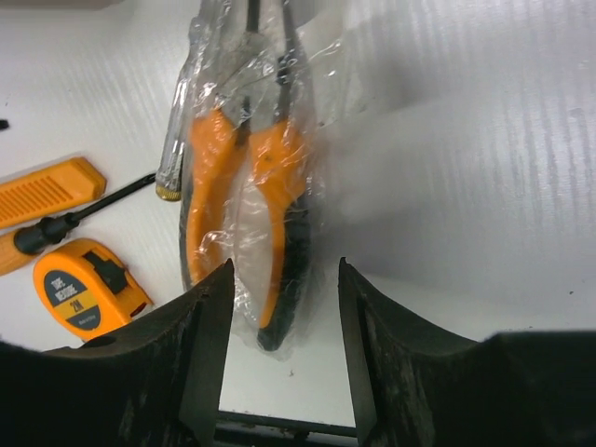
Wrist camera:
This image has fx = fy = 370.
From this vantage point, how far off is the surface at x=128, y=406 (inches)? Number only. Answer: 2.4
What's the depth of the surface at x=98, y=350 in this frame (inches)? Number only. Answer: 2.7
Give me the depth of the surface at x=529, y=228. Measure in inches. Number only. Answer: 4.9
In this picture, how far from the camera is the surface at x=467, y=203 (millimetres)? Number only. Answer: 127
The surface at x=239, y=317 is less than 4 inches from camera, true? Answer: No
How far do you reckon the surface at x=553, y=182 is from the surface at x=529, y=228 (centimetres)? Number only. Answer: 1.7
